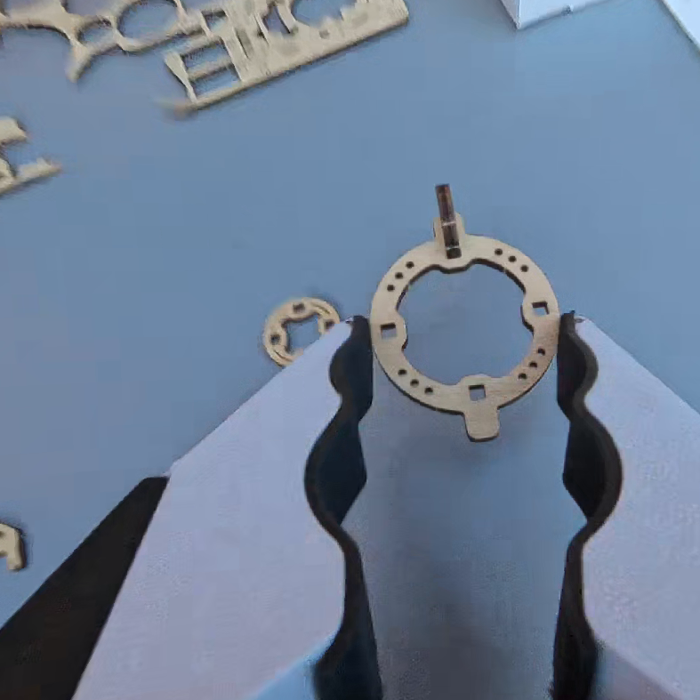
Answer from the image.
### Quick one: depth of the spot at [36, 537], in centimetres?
20.2 cm

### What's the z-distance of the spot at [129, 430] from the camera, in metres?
0.209 m

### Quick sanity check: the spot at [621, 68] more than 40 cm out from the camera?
No

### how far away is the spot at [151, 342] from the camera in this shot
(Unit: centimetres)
21.9 cm

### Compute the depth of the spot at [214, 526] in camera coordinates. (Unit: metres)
0.089 m

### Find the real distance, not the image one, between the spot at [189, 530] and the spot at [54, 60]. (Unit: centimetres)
24.0 cm

